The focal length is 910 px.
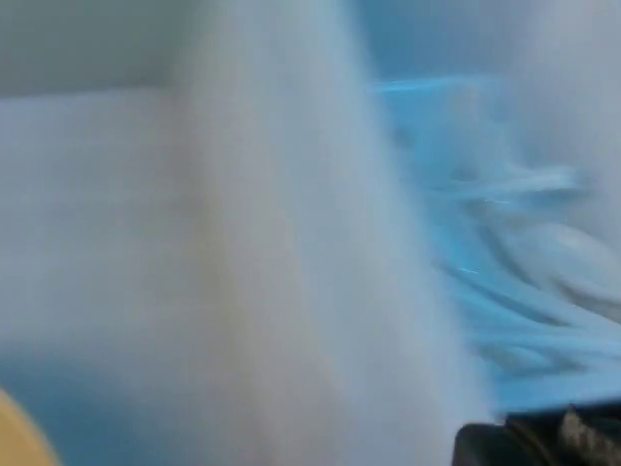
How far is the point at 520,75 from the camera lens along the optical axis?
619 millimetres

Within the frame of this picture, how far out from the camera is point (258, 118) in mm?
456

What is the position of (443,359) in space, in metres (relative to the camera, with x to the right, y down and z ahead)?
(0.046, 0.045, 0.328)

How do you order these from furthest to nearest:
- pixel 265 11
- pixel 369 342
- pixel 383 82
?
1. pixel 383 82
2. pixel 265 11
3. pixel 369 342

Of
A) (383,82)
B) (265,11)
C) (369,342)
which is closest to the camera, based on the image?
(369,342)

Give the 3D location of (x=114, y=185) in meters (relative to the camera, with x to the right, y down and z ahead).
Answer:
(-0.112, -0.028, 0.513)

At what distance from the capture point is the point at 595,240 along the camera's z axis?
558mm

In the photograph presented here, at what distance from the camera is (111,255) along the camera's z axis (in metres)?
0.486

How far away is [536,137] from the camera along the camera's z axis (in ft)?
1.940

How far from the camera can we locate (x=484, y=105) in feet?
1.942

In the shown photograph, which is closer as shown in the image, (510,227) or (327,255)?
(327,255)

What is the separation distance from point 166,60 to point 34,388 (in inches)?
8.47

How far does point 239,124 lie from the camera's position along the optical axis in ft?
1.565

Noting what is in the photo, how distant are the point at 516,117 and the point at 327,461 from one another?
29.9 cm

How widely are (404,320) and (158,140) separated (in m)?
0.249

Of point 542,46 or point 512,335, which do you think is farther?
point 542,46

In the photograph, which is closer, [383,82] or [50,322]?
[50,322]

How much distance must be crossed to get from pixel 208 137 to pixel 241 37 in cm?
7.1

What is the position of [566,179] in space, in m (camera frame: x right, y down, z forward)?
(0.149, -0.031, 0.563)

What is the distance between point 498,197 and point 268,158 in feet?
0.538

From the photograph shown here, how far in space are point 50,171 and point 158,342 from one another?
123mm

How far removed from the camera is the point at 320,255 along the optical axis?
39.7 centimetres

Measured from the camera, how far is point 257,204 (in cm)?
45.6
